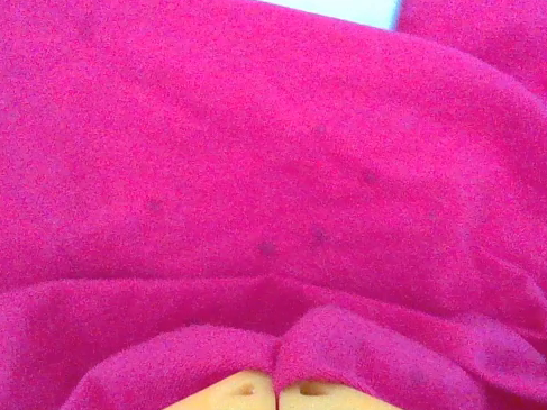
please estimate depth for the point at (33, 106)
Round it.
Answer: ~15 cm
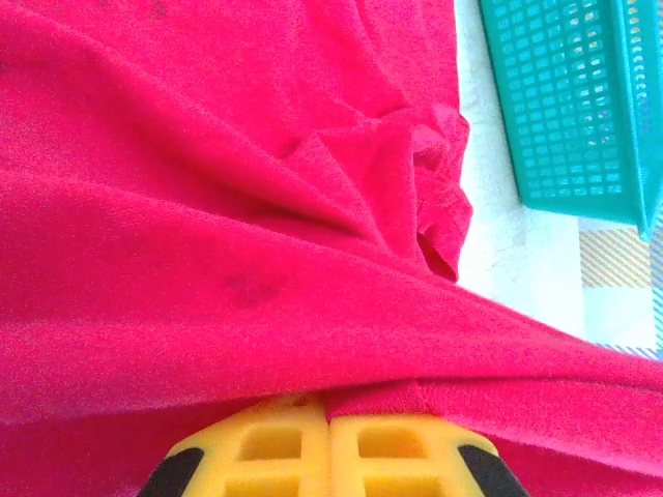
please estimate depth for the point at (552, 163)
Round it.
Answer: ~37 cm
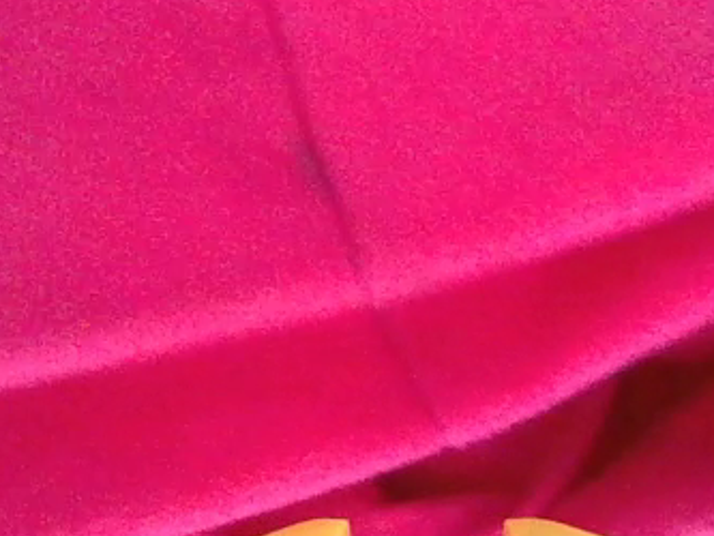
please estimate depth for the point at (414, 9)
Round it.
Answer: ~14 cm
